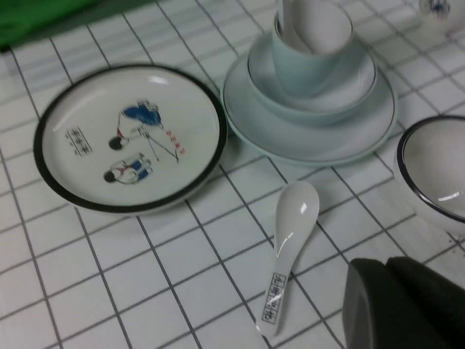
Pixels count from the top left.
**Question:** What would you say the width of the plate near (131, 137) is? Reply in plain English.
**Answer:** roughly 18.9 cm

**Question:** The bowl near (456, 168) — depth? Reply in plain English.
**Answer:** Depth: 40.4 cm.

